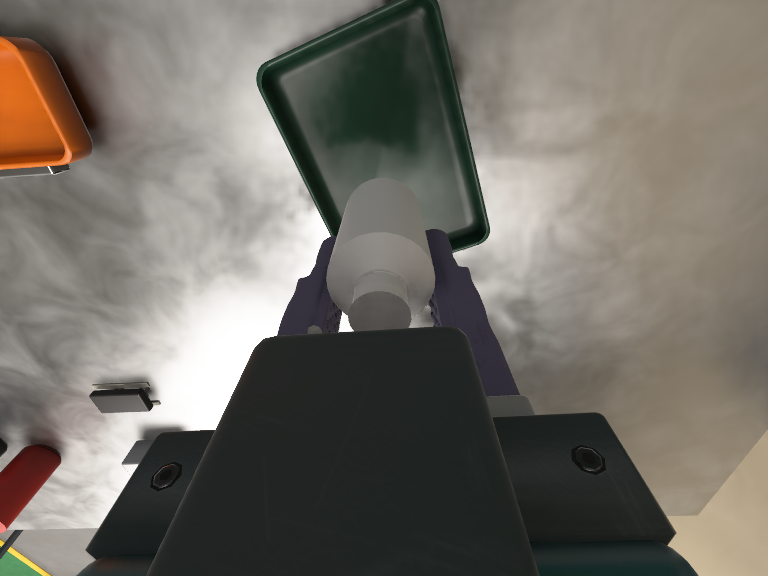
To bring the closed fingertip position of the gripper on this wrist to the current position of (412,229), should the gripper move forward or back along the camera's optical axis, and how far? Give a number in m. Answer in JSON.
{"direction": "back", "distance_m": 0.049}

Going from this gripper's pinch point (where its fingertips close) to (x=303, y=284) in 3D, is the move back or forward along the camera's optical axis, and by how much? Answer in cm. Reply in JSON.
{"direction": "back", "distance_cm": 4.0}

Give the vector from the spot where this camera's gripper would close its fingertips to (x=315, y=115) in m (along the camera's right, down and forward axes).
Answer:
(-0.041, -0.084, 0.042)

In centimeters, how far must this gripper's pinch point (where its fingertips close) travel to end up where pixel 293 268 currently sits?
12.3

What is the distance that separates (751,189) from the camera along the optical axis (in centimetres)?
23.3

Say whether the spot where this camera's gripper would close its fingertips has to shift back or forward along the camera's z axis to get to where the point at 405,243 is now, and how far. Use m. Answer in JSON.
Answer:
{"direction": "back", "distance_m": 0.059}

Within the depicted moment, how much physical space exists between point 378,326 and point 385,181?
79 mm

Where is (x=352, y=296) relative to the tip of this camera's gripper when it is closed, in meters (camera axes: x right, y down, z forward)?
(-0.010, 0.021, -0.056)

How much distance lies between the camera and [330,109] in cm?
20.8

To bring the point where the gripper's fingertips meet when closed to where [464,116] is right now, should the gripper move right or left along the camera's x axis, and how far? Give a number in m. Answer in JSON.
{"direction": "right", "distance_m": 0.044}

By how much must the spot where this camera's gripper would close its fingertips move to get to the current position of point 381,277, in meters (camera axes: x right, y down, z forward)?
(-0.001, 0.015, -0.064)

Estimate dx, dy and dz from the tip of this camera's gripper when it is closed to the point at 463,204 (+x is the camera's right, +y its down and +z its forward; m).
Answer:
(0.053, -0.038, 0.070)

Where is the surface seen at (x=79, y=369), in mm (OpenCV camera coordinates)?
(-285, 76, 331)

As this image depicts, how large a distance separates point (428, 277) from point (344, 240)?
2.9 cm

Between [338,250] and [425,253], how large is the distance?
27 millimetres

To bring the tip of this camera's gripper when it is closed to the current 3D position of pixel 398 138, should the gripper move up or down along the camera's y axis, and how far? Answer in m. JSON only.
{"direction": "up", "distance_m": 0.073}

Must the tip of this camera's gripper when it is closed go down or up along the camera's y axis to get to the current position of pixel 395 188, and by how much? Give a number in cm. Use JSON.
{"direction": "up", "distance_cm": 2.4}

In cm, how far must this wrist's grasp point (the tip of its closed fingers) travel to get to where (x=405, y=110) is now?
9.6

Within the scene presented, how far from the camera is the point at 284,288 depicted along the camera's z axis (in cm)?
27.9

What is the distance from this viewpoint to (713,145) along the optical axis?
0.219 metres
